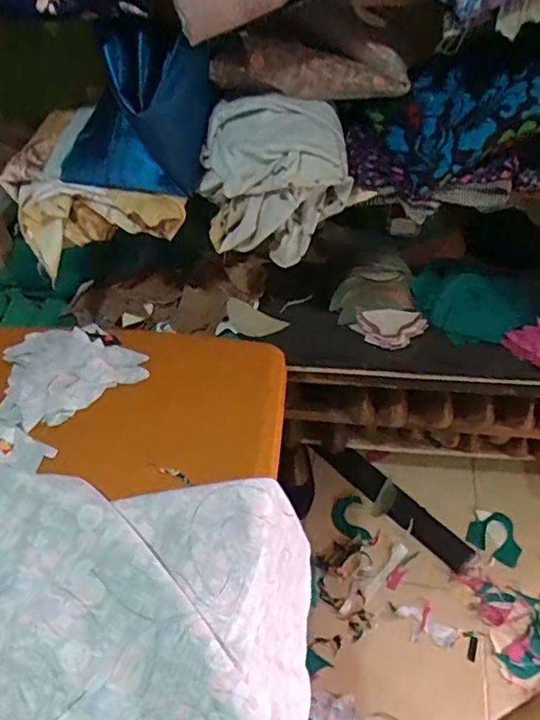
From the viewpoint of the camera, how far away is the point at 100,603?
0.55 metres

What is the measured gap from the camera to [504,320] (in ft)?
3.17

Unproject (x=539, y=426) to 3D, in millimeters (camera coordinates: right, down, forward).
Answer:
(488, 121, 1040)

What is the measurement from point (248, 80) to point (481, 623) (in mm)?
1138

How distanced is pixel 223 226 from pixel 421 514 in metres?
0.93

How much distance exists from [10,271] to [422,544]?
107.1cm

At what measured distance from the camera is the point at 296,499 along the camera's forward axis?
54.35 inches

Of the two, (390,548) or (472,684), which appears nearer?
(472,684)

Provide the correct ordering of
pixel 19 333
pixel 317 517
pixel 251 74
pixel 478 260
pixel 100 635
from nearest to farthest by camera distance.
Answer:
1. pixel 100 635
2. pixel 251 74
3. pixel 19 333
4. pixel 478 260
5. pixel 317 517

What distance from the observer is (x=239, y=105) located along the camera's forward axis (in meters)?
0.75

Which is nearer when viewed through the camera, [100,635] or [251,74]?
[100,635]

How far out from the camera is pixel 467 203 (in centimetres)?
75.3

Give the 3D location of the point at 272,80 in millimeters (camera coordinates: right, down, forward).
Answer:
(3, -361, 741)

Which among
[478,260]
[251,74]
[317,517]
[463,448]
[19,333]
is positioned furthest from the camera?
[317,517]

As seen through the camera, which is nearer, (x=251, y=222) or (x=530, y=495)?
(x=251, y=222)

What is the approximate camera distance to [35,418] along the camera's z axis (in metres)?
0.74

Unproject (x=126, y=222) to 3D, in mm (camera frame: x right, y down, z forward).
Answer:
(-196, -188, 785)

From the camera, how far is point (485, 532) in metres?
1.35

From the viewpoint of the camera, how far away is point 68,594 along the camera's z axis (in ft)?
1.82

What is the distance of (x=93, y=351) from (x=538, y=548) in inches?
43.89

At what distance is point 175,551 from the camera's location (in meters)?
0.59

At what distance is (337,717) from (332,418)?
0.58 meters

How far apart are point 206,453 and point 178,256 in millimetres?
451
